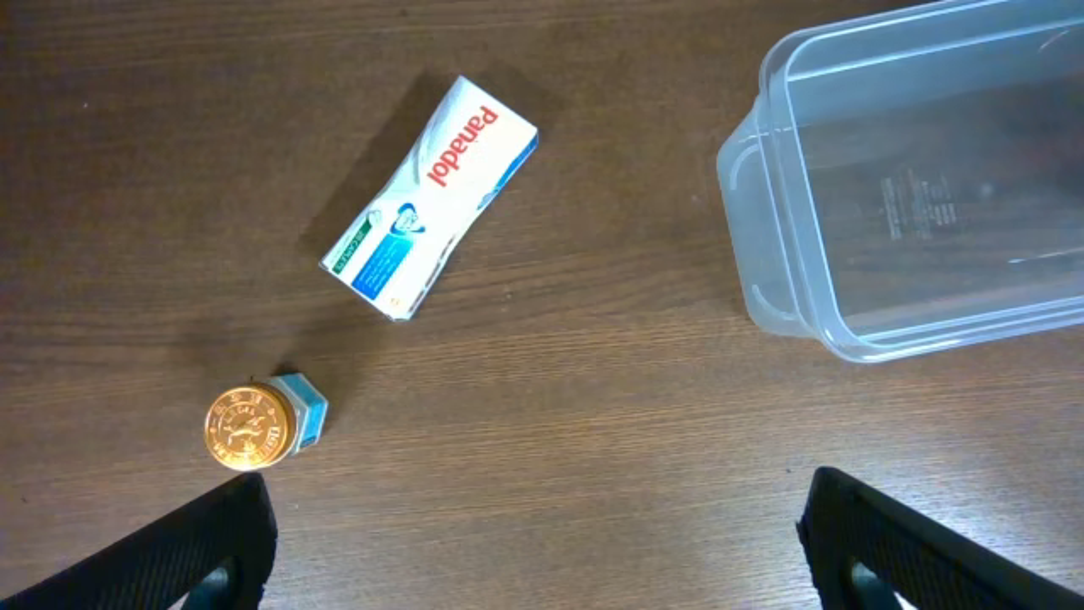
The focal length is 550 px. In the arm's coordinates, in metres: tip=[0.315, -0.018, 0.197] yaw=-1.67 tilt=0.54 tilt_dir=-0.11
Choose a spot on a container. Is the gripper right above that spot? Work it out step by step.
Container: at (901, 155)
Spot straight below the gripper: (540, 399)
Gap right in the picture ≈ 0.206 m
Gap up in the picture ≈ 0.139 m
Picture right, in the arm's axes = (cos(yaw), sin(yaw)) = (cos(-1.67), sin(-1.67)) = (-0.099, -0.995)
Picture up, in the arm's axes = (-sin(yaw), cos(yaw)) = (0.995, -0.099)
Move = gap right × picture right + gap up × picture up = 0.206 × (-0.099, -0.995) + 0.139 × (0.995, -0.099) = (0.118, -0.219) m
Goal = tip + move = (0.315, -0.018) + (0.118, -0.219) = (0.433, -0.237) m
Distance to move = √(0.118² + (-0.219)²) = 0.249 m
Lined up (within 0.02 m)? 0.249 ≥ 0.02, so no
